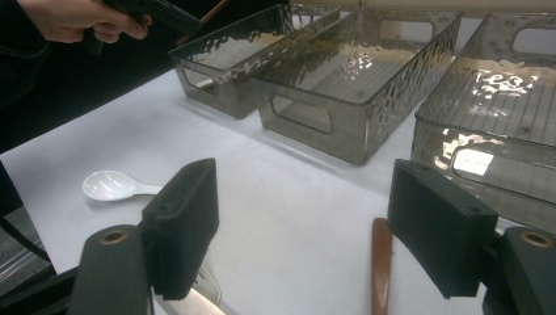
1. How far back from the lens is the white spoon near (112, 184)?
Looks like 32.7 centimetres.
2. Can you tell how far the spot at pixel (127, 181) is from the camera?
Around 32.9 centimetres.
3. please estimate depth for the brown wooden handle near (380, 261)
21.1 centimetres from the camera.
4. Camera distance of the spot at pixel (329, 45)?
Approximately 43.2 centimetres.
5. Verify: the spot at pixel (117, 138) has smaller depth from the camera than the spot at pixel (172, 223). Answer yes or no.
no
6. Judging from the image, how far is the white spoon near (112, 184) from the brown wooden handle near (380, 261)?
29.5 centimetres
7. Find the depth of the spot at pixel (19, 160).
I'd estimate 42.4 centimetres.
